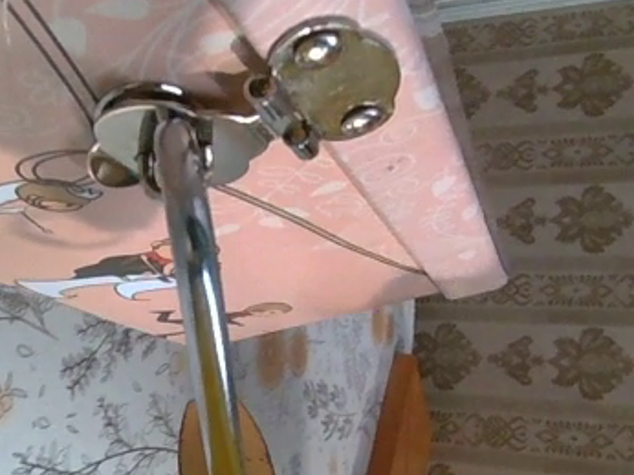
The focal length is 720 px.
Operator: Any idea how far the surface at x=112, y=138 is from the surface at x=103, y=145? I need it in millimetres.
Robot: Around 2 millimetres.
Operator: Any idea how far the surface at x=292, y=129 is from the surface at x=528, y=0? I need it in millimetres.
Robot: Around 785 millimetres.
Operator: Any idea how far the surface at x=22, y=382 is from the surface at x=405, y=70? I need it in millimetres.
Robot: Around 158 millimetres.
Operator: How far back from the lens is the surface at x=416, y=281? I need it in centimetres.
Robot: Around 15.7 centimetres.
